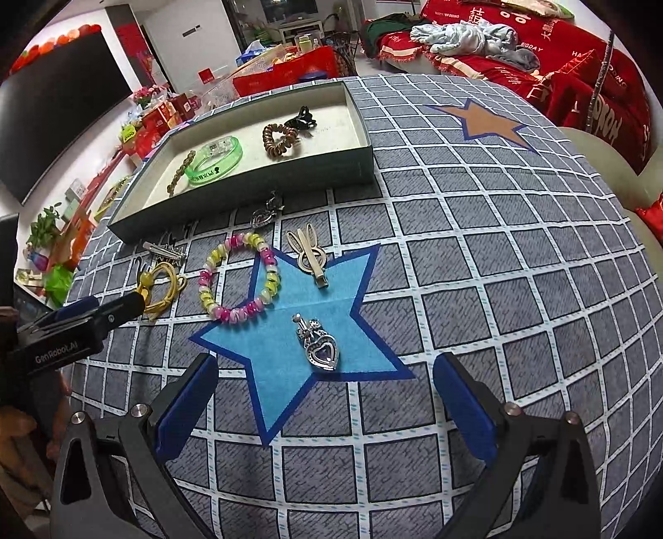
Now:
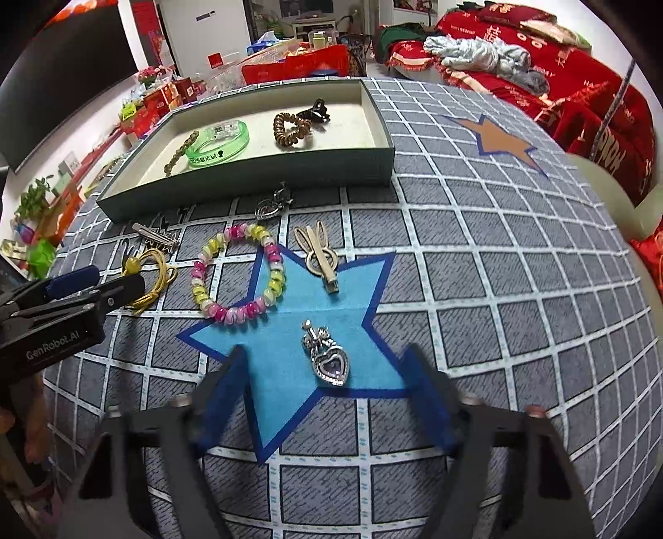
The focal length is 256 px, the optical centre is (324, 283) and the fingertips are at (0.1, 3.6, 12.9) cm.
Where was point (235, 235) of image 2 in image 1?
[234, 244]
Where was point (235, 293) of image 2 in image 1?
[237, 296]
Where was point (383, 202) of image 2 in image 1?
[367, 198]
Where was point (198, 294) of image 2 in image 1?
[205, 300]
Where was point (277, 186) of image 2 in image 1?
[268, 195]
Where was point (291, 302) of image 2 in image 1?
[286, 299]
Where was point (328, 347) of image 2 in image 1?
[319, 336]
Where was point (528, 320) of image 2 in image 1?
[519, 297]
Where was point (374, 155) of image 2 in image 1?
[355, 155]
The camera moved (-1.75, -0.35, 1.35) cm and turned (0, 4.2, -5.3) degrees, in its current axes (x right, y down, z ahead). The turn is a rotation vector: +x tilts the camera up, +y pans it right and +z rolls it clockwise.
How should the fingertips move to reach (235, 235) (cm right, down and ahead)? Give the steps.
Match in image 1: (234, 244)
Lens distortion: small
With the camera's turn undone = (234, 244) rotated by (0, -4.2, 5.3) degrees = (217, 234)
Shift in x = 217 - 235 = -18 px
Pixels from centre = 217 - 324 = -107 px
Depth = (focal length × move right - pixels from centre × move ahead) / shift = (256 × (-1.75) - (-107) × 1.35) / (-18) = (-448 - (-144.45)) / (-18) = -303.55 / (-18) = 16.9 cm
Right of the camera ≈ -6.2 cm
Down from the camera ≈ -3.3 cm
Offset = (right, down, depth) - fingertips = (-6.2, -3.3, 16.9) - (0.1, 3.6, 12.9) = (-6.3, -6.9, 4.0) cm
Between the fingers? no
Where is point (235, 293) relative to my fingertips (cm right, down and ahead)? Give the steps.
Match in image 1: (237, 296)
Lens distortion: small
With the camera's turn undone = (237, 296) rotated by (0, -4.2, 5.3) degrees = (215, 287)
Shift in x = 215 - 235 = -20 px
Pixels from centre = 215 - 324 = -109 px
Depth = (focal length × move right - pixels from centre × move ahead) / shift = (256 × (-1.75) - (-109) × 1.35) / (-20) = (-448 - (-147.15)) / (-20) = -300.85 / (-20) = 15.0 cm
Right of the camera ≈ -5.5 cm
Down from the camera ≈ 0.6 cm
Offset = (right, down, depth) - fingertips = (-5.5, 0.6, 15.0) - (0.1, 3.6, 12.9) = (-5.6, -3.0, 2.1) cm
Between the fingers? no
